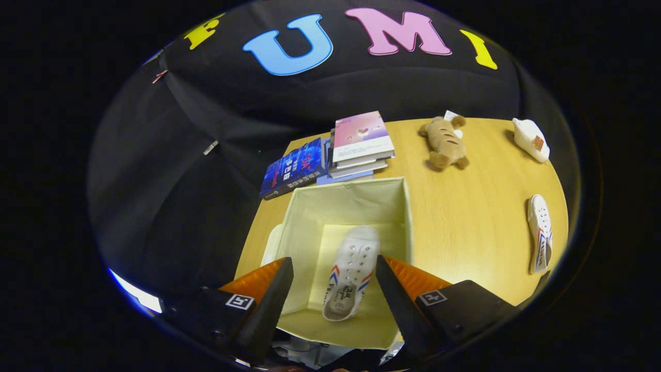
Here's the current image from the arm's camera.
Looking at the blue book at column 294, row 168 and the open storage box at column 310, row 216, the one further back is the blue book.
Measured in 3D, the distance from the open storage box at column 310, row 216 to the brown plush toy at column 443, row 142 is 15.9 inches.
Checking the brown plush toy at column 443, row 142 against the wooden table at column 465, row 222, the farther from the camera turns out to be the brown plush toy.
The segment joining the wooden table at column 465, row 222 and pixel column 411, row 75 has a length of 23.4 inches.
